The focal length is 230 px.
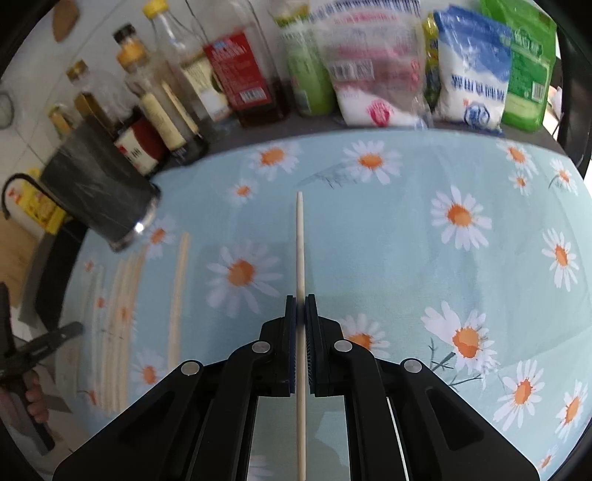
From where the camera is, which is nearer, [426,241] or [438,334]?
[438,334]

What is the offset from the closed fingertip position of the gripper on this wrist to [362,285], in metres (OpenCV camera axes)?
(0.045, -0.010, 0.020)

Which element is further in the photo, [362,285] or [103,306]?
[103,306]

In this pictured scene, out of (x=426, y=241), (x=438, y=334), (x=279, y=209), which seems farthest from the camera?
(x=279, y=209)

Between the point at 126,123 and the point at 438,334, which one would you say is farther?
the point at 126,123

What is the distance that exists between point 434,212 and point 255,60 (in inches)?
9.82

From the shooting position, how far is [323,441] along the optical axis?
0.338ft

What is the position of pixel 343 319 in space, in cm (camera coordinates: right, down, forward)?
(3.2, 4.8, 14.1)

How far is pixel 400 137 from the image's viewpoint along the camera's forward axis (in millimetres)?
208

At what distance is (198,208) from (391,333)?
220 mm

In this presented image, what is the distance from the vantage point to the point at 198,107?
24.4 centimetres

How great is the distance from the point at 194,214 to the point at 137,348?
0.506 feet

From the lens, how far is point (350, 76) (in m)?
0.185

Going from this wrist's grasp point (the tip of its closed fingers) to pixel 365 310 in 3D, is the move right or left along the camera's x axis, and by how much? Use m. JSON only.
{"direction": "right", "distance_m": 0.044}

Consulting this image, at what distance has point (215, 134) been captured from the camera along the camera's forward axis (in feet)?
0.943

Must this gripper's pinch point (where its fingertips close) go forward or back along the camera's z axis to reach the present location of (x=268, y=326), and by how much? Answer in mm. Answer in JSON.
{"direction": "back", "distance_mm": 33}

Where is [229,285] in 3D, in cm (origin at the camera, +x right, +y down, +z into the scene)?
(-5.3, 3.2, 17.5)

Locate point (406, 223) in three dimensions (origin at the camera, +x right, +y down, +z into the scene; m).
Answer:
(0.086, -0.018, 0.162)

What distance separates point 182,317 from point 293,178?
6.42 inches

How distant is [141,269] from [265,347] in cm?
21.3

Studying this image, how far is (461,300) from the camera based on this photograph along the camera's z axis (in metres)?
0.123

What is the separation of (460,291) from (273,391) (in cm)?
13.7

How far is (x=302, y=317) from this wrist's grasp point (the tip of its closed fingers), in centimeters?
1.3

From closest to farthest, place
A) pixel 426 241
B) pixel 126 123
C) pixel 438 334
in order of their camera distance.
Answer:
pixel 438 334
pixel 426 241
pixel 126 123

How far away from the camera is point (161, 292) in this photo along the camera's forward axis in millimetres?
191

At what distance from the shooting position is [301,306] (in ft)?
0.395

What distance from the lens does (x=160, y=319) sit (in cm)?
17.6
